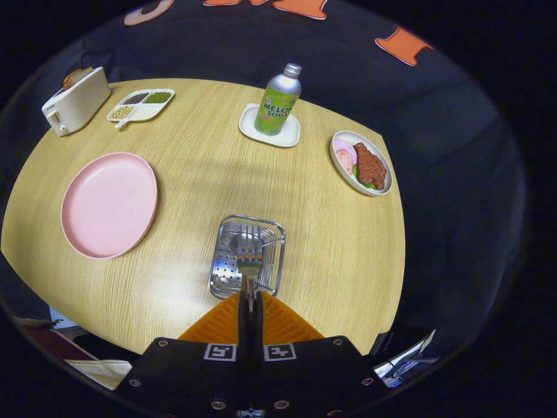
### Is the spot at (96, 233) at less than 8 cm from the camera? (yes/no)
No

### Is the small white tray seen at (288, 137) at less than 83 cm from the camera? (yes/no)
Yes

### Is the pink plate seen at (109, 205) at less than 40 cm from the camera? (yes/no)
Yes

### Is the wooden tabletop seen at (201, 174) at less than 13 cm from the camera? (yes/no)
No

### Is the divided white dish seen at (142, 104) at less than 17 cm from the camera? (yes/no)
No

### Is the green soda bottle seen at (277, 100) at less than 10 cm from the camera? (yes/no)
No

